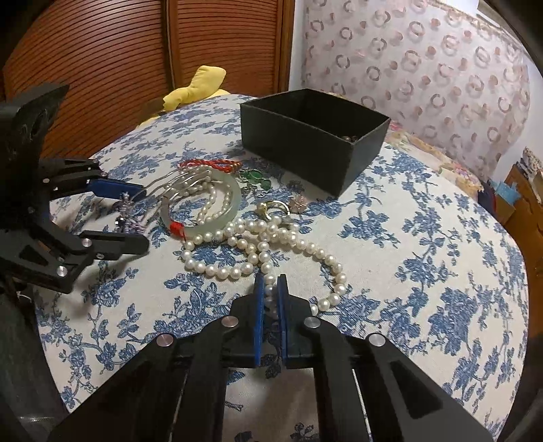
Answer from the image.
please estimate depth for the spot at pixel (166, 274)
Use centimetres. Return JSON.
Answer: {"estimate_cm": 13.3}
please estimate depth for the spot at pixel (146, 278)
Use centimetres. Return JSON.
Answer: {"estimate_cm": 13.0}
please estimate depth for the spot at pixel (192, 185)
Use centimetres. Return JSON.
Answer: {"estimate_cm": 18.3}
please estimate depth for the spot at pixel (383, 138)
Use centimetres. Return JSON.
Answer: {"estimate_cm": 21.2}
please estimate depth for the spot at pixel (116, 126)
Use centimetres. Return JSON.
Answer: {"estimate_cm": 60.0}
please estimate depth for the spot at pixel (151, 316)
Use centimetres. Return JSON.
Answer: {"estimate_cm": 11.4}
